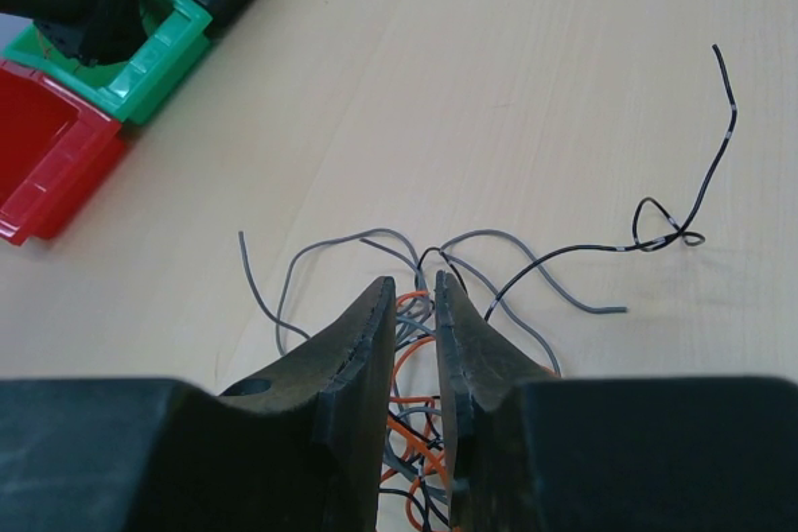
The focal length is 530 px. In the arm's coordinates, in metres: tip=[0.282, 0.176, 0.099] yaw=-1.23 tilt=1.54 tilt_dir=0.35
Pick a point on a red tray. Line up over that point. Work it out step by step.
Red tray: pixel (61, 147)
Spot straight below the gripper: (512, 386)
Error right in the picture ≈ -0.326 m
Error up in the picture ≈ 0.224 m
Picture right, in the arm's axes = (cos(yaw), sin(yaw)) = (cos(-1.23), sin(-1.23)) = (0.334, -0.942)
Picture up, in the arm's axes = (-sin(yaw), cos(yaw)) = (0.942, 0.334)
Move = error right · picture right + error up · picture up = -0.326 · (0.334, -0.942) + 0.224 · (0.942, 0.334) = (0.102, 0.382) m
Goal = tip + move = (0.282, 0.176) + (0.102, 0.382) = (0.384, 0.558) m
Distance to move = √(0.102² + 0.382²) = 0.395 m
Lined up before moving (within 0.02 m)? 0.395 ≥ 0.02, so no
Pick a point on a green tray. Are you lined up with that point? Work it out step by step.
Green tray: pixel (127, 90)
Spot straight below the gripper: (512, 386)
Error right in the picture ≈ -0.282 m
Error up in the picture ≈ 0.273 m
Picture right, in the arm's axes = (cos(yaw), sin(yaw)) = (cos(-1.23), sin(-1.23)) = (0.334, -0.942)
Picture up, in the arm's axes = (-sin(yaw), cos(yaw)) = (0.942, 0.334)
Move = error right · picture right + error up · picture up = -0.282 · (0.334, -0.942) + 0.273 · (0.942, 0.334) = (0.163, 0.357) m
Goal = tip + move = (0.282, 0.176) + (0.163, 0.357) = (0.445, 0.533) m
Distance to move = √(0.163² + 0.357²) = 0.392 m
Lined up (within 0.02 m)? 0.392 ≥ 0.02, so no
